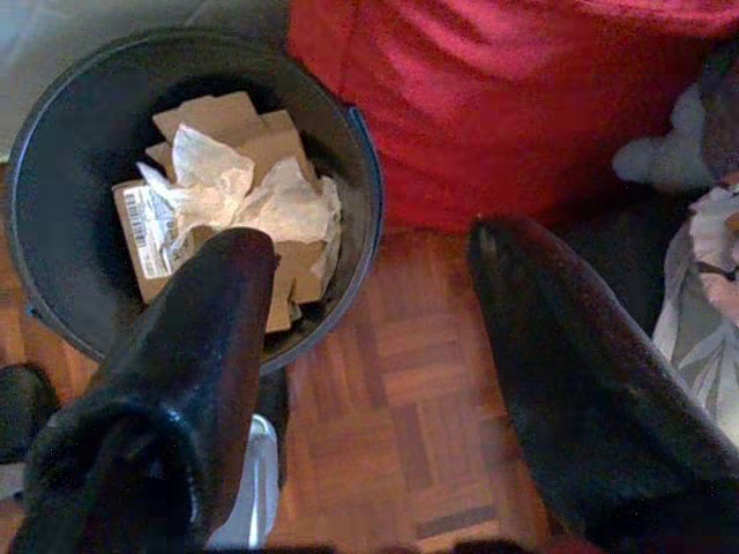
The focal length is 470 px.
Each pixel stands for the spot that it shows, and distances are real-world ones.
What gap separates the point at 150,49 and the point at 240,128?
0.369ft

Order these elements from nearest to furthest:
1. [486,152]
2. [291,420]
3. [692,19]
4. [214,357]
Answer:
[214,357], [692,19], [486,152], [291,420]

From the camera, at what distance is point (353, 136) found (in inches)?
15.52

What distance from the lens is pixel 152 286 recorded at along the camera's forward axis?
0.498m

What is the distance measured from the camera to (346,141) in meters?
0.406

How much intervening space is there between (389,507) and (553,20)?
2.141 ft

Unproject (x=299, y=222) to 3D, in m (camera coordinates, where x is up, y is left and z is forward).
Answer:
(0.053, 0.071, 0.502)

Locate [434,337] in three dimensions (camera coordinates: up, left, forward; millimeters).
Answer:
(-99, -104, 686)

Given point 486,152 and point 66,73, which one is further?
point 486,152

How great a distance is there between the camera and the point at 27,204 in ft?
1.246

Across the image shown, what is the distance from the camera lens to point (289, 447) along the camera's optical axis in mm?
669

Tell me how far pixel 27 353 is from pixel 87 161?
1.173 ft

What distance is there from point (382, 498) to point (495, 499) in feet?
0.569

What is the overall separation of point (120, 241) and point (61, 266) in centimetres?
10.6

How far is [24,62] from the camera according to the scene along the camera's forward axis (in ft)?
1.407

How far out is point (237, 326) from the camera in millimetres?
69

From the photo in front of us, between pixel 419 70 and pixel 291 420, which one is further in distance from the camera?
pixel 291 420

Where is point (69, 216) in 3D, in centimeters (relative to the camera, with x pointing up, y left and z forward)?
(5.1, 27.9, 43.6)

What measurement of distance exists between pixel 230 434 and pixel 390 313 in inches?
24.44

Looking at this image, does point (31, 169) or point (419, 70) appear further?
point (31, 169)

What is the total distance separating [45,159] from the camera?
1.289 ft

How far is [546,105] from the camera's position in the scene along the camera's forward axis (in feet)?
1.241

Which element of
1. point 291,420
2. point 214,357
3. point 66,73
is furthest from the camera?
point 291,420
